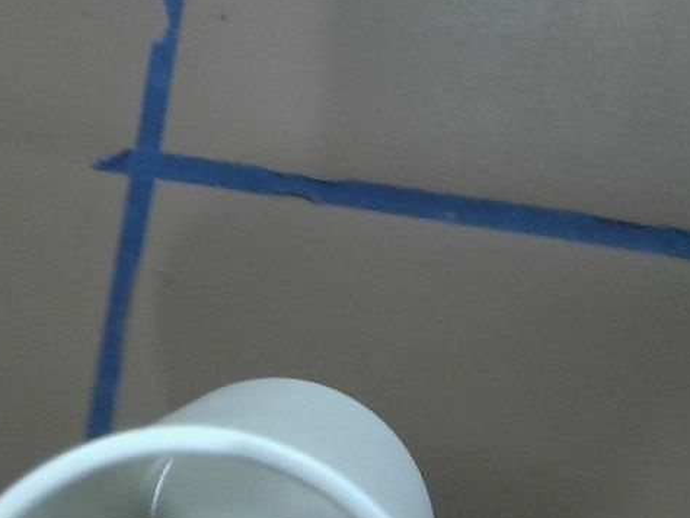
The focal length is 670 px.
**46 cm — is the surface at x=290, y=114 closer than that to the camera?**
Yes.

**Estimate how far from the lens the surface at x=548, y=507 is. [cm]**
About 22 cm.

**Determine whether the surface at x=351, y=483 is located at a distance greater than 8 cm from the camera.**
Yes.

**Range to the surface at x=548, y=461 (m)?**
About 0.22 m.

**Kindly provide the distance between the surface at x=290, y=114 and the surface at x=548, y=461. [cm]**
About 15 cm.

